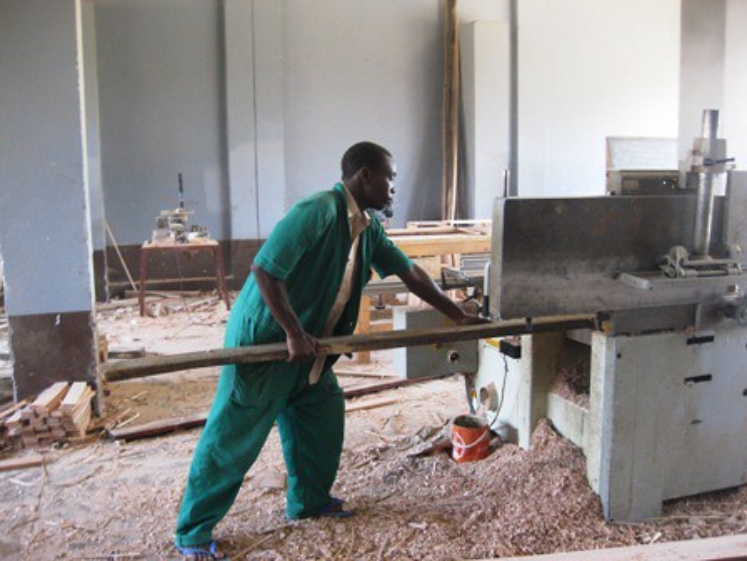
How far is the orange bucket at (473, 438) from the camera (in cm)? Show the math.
Opposite edges: (471, 414), (471, 461)
Real size ≈ 22.2 cm
Size in pixels = 461 − 414 = 47 px
Focal length ≈ 730 px
Depth = focal length × real size / size in pixels = 730 × 22.2 / 47 = 344.8 cm
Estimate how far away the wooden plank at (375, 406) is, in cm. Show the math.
Opposite edges: (345, 409), (399, 401)
Real size ≈ 33.9 cm
Size in pixels = √((399 − 345)² + (409 − 401)²) = 55 px
Depth = focal length × real size / size in pixels = 730 × 33.9 / 55 = 449.9 cm
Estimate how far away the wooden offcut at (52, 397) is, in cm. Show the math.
Opposite edges: (34, 411), (68, 382)
Real size ≈ 24.7 cm
Size in pixels = √((68 − 34)² + (411 − 382)²) = 45 px
Depth = focal length × real size / size in pixels = 730 × 24.7 / 45 = 400.7 cm
